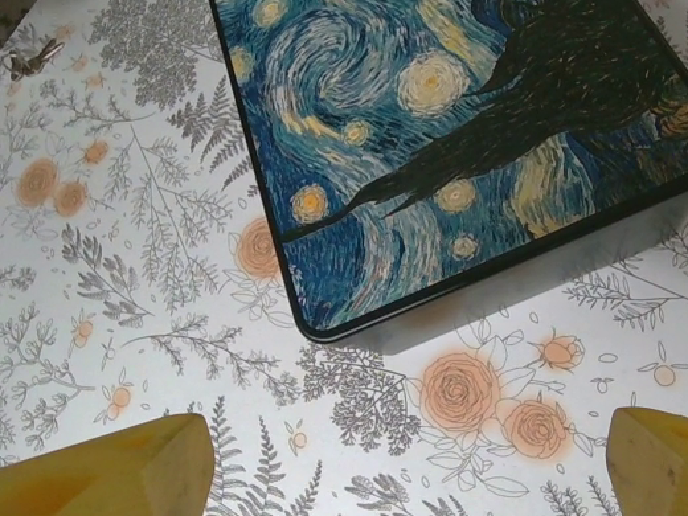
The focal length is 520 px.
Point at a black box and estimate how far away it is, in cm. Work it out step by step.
Position in the image: (439, 106)
Edge pixels: (252, 154), (667, 42)
Span in the image = sqrt((667 - 252)^2 + (154 - 42)^2) = 430 px
Physical span ≈ 18.0 cm
Depth = focal length * physical span / span in the image = 520 * 18.0 / 430 = 21.8 cm
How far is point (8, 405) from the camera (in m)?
0.34
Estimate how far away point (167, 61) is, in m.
0.40
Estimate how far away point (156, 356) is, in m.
0.32
